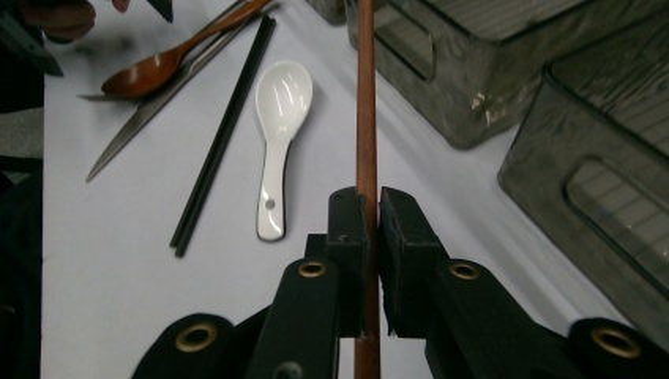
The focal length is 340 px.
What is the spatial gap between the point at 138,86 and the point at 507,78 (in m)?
0.271

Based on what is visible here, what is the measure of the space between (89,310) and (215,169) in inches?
4.23

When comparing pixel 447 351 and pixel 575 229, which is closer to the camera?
pixel 447 351

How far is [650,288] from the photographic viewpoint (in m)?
0.134

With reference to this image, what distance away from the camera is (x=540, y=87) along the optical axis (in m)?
0.142

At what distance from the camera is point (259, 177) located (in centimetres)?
22.5

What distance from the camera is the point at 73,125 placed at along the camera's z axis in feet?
0.939

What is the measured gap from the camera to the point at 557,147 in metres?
0.146

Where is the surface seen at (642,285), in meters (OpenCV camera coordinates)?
(0.124, 0.038, 0.137)

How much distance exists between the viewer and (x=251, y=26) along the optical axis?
331mm

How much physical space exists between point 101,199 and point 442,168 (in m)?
0.229

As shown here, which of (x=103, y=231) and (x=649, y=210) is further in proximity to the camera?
(x=103, y=231)

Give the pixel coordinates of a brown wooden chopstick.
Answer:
(365, 95)

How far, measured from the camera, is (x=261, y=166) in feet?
0.757

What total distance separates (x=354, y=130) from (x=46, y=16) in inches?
10.72

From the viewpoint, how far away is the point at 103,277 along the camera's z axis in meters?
0.201

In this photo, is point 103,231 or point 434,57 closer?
point 434,57

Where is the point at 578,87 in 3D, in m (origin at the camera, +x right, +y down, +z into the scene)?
(0.115, -0.048, 0.161)
